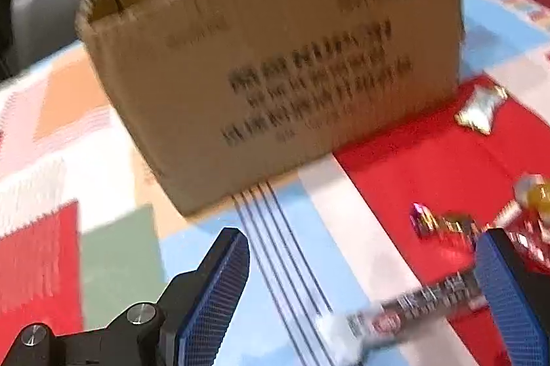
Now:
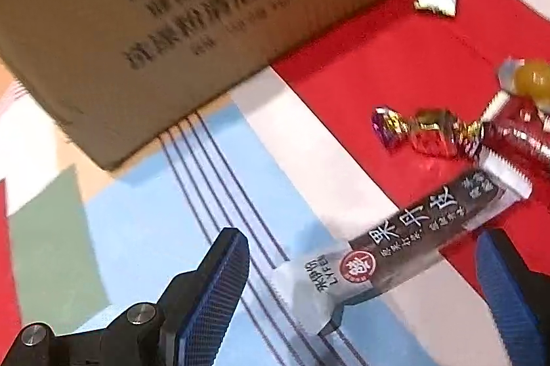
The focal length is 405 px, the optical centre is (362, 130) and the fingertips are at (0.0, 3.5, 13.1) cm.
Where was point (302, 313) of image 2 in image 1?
[338, 353]
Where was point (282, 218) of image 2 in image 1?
[331, 280]
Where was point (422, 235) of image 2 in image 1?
[437, 307]
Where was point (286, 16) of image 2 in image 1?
[353, 119]
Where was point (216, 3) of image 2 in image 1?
[300, 104]
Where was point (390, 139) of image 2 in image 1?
[422, 230]
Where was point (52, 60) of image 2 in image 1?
[163, 126]
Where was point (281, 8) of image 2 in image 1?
[350, 113]
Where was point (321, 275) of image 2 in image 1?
[358, 326]
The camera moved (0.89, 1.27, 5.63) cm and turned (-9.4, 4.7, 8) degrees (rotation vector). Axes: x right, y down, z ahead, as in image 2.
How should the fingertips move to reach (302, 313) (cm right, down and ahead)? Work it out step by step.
Same point in image 1: (338, 353)
Lens distortion: too large to triangulate
Depth by eye: about 14.4 cm
Right of the camera: about -2.3 cm
Down from the camera: about 7.1 cm
From the fingertips = (right, down, depth) - fingertips = (-2.3, 7.1, 14.4) - (0.0, 3.5, 13.1) = (-2.3, 3.6, 1.3) cm
If I closed now, would that point be between the fingertips? no
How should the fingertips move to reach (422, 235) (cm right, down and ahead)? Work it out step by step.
Same point in image 1: (437, 307)
Lens distortion: too large to triangulate
Depth by eye: about 15.1 cm
Right of the camera = (x - centre x) * depth / focal length = (422 - 362) * 15.1 / 405 = 2.2 cm
Down from the camera = (y - centre y) * depth / focal length = (235 - 130) * 15.1 / 405 = 3.9 cm
From the fingertips = (right, down, depth) - fingertips = (2.2, 3.9, 15.1) - (0.0, 3.5, 13.1) = (2.2, 0.4, 2.0) cm
If I closed now, would that point be between the fingertips? no
